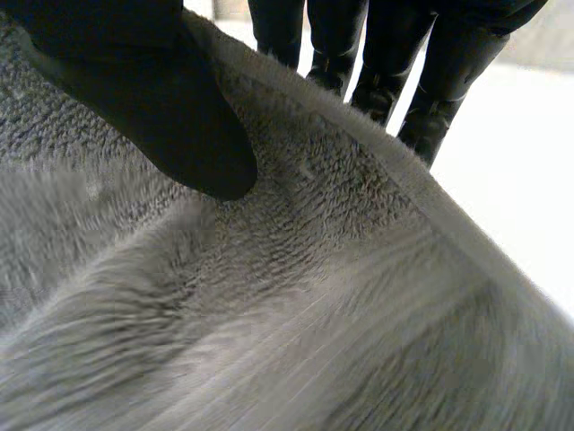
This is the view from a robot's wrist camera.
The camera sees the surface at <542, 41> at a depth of 471 mm.
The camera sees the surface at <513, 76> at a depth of 438 mm.
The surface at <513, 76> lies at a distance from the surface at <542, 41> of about 91 mm.
